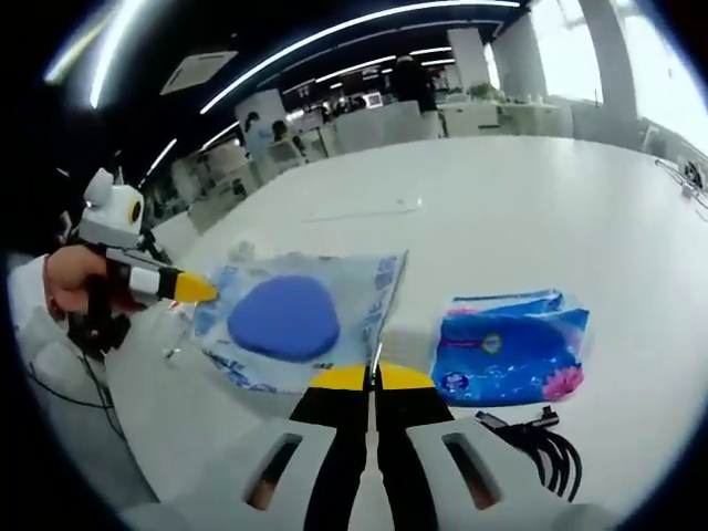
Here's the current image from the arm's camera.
measured depth of the spot at x=366, y=82 ... 103.3 inches
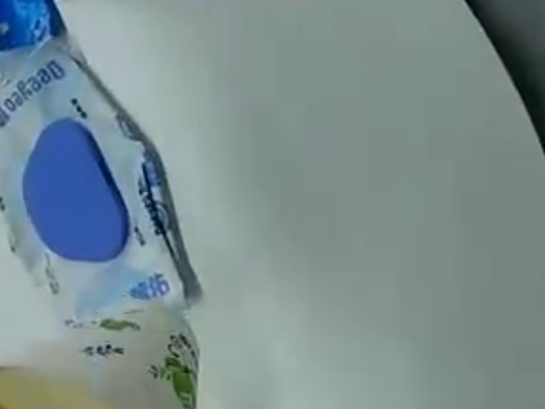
measured depth of the spot at x=79, y=402 ... 3.2 inches
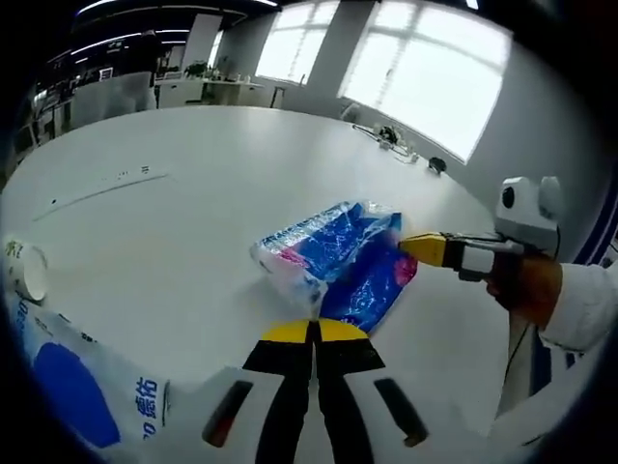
measured depth of the spot at x=255, y=235 ... 8.5 inches
